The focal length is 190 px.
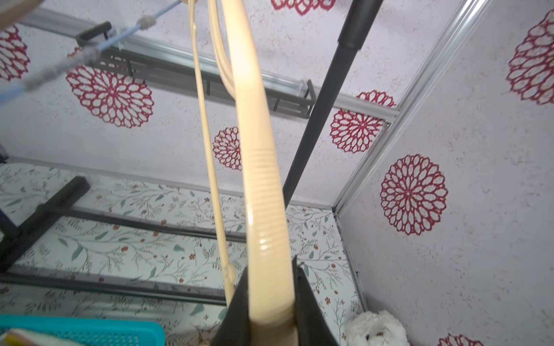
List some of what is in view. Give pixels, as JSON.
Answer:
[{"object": "bare beige hanger", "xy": [257, 179]}]

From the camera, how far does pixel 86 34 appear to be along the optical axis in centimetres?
37.2

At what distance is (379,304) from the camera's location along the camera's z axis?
568 mm

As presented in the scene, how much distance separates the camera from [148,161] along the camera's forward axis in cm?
67.8

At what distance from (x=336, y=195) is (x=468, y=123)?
0.471 meters

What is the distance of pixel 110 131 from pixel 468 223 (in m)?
0.955

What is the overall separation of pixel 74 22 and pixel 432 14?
2.674 ft

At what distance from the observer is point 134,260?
504 millimetres

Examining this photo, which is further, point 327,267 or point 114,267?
point 327,267

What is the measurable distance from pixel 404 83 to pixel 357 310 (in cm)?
61.3

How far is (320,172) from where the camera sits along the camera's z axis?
2.432 ft

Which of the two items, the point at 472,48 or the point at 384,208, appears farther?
the point at 384,208

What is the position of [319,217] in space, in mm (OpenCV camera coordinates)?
(177, 177, 764)

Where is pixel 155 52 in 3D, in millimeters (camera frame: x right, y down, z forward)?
(-285, -260, 459)

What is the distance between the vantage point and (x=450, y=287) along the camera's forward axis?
404 millimetres

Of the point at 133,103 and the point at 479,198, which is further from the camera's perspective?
the point at 133,103

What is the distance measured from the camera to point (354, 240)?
724 millimetres

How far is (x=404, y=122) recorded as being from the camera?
22.55 inches
